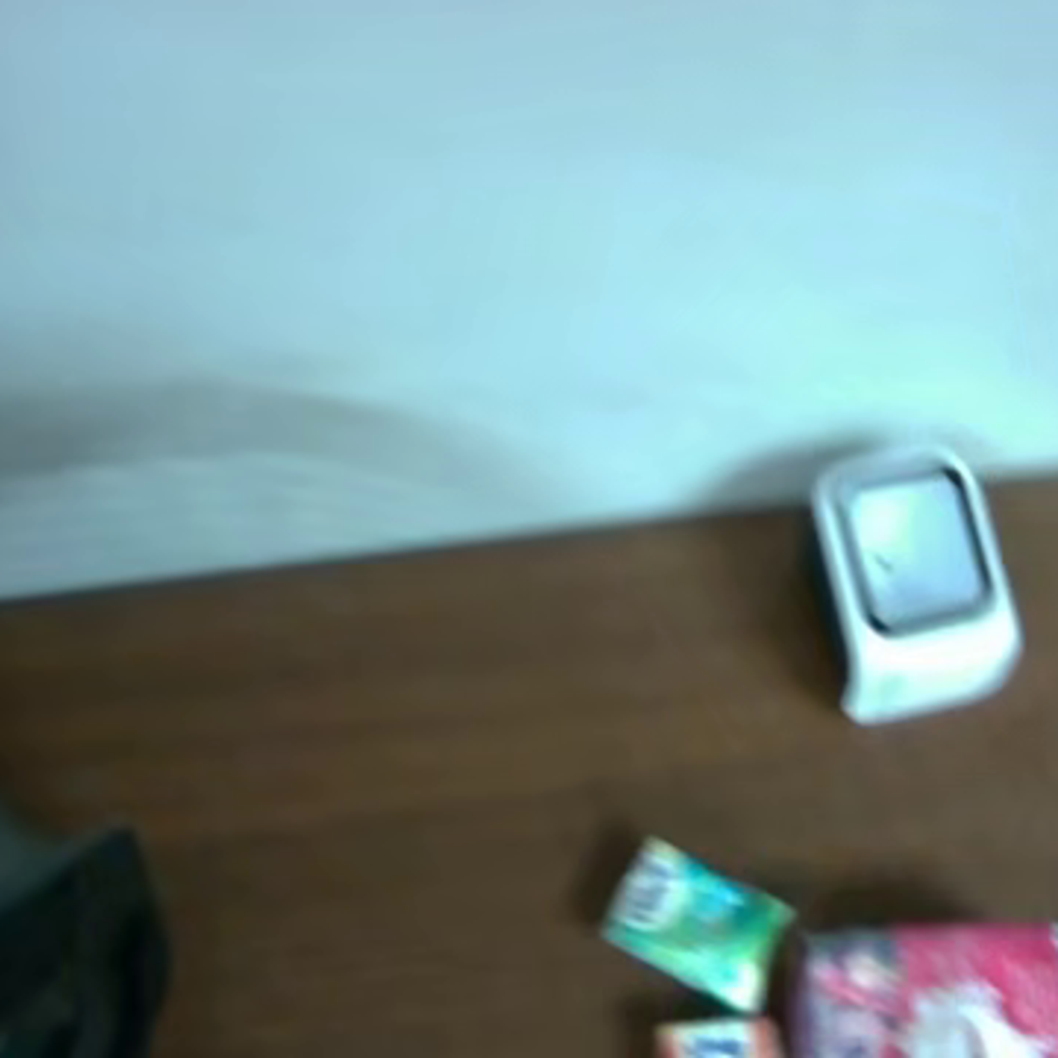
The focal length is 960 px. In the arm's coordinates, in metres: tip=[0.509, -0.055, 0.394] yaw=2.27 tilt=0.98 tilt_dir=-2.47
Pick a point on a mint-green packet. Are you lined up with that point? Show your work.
Mint-green packet: pixel (700, 924)
Going straight down, the gripper lands at: (592, 1031)
Gap right in the image ≈ 0.049 m
Gap up in the image ≈ 0.045 m
Image right, in the arm's axes = (cos(yaw), sin(yaw)) = (cos(2.27), sin(2.27)) = (-0.644, 0.765)
Image up, in the arm's axes = (-sin(yaw), cos(yaw)) = (-0.765, -0.644)
Move = gap right · image right + gap up · image up = 0.049 · (-0.644, 0.765) + 0.045 · (-0.765, -0.644) = (-0.066, 0.009) m
Goal = tip + move = (0.509, -0.055) + (-0.066, 0.009) = (0.443, -0.046) m
Length of the move = √((-0.066)² + 0.009²) = 0.067 m
Lined up (within 0.02 m)? 0.067 ≥ 0.02, so no
